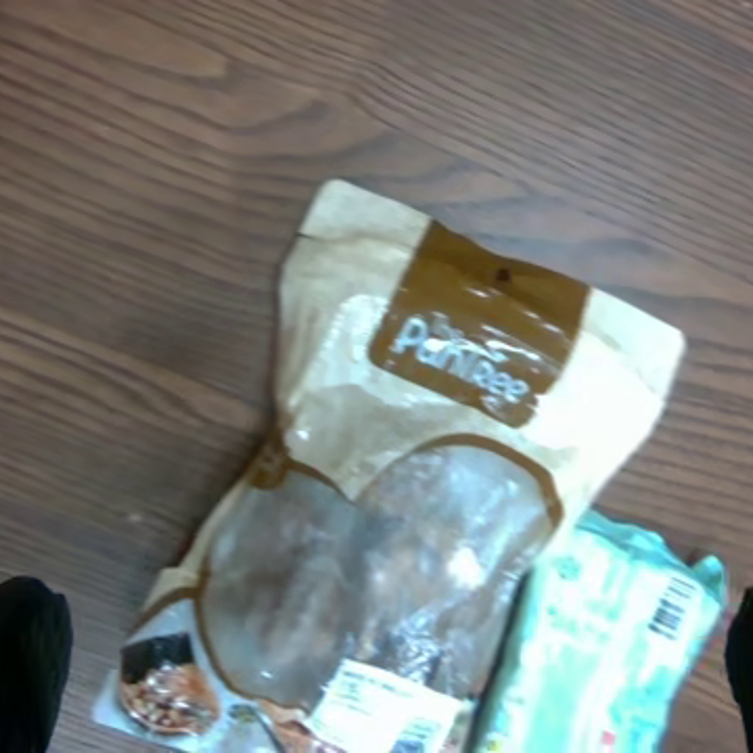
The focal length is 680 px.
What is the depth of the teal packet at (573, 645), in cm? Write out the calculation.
Physical size ≈ 7.2 cm
Edges: (514, 623), (681, 685)
Size in the image = sqrt((681 - 514)^2 + (685 - 623)^2) = 178 px
Depth = focal length * physical size / size in the image = 680 * 7.2 / 178 = 27.5 cm
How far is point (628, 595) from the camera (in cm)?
27.1
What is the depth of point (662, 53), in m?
0.279
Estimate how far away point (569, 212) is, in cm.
28.0
